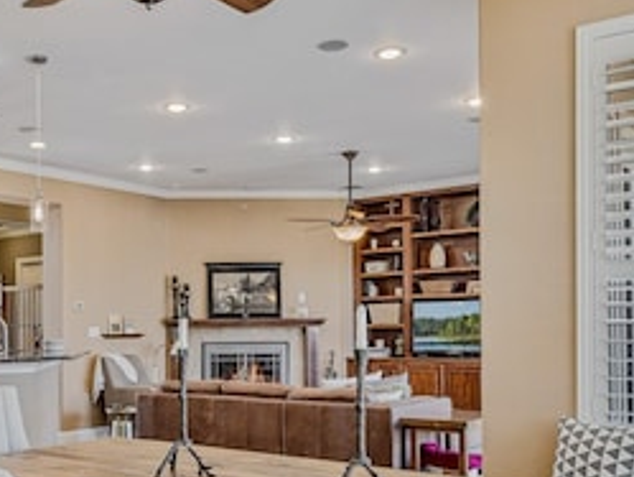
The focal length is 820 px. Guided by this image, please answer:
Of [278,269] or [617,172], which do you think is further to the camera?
[278,269]

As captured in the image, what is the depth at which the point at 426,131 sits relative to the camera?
739cm

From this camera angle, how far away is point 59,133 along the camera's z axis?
678cm

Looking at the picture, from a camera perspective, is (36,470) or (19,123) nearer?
(36,470)

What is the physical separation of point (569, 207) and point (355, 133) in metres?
4.09

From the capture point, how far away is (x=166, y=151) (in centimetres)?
767

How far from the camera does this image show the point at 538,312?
3.43m

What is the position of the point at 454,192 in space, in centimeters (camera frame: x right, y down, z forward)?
(151, -49, 1006)

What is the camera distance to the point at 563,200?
135 inches

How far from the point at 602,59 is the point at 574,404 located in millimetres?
1283

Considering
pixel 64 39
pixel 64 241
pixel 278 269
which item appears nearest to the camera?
pixel 64 39

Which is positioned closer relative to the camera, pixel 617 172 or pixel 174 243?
pixel 617 172

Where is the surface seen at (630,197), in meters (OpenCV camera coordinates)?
(1.11, -0.13, 3.32)

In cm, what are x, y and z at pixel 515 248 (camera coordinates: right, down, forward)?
(77, 6, 351)

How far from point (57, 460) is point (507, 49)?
7.92 feet

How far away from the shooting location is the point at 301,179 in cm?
958

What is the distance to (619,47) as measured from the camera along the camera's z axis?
336 cm

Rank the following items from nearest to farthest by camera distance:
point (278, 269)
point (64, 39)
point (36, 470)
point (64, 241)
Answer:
point (36, 470)
point (64, 39)
point (64, 241)
point (278, 269)

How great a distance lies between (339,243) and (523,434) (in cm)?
696

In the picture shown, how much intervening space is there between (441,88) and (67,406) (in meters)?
4.82

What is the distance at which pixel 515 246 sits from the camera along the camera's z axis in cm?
351

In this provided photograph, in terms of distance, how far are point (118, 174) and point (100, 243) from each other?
0.76 meters

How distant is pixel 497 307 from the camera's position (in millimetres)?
3520
